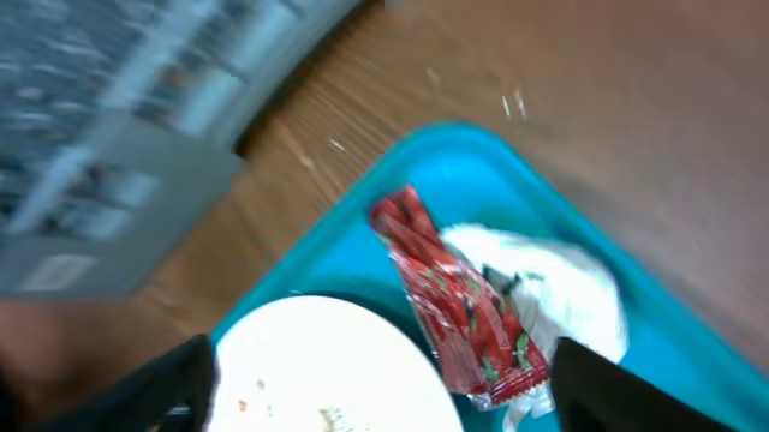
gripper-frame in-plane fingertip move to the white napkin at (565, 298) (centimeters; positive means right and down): (8.9, 4.4)
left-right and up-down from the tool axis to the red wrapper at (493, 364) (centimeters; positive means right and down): (5.5, 7.6)
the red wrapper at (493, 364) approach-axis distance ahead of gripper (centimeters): 7.2
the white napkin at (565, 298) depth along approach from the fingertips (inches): 3.3
